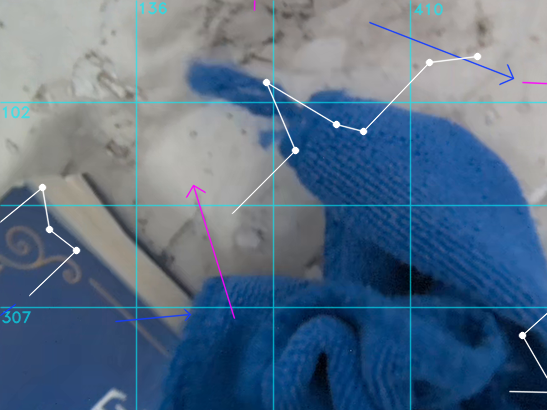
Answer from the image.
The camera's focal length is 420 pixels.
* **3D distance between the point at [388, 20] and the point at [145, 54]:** 6.0 cm.
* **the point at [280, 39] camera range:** 10.0 cm.
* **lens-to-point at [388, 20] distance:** 9.2 cm.
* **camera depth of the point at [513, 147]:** 9.0 cm.
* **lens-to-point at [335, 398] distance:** 7.3 cm.
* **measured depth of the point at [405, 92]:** 9.4 cm.
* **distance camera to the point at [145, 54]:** 10.9 cm.
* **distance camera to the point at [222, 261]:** 11.4 cm.
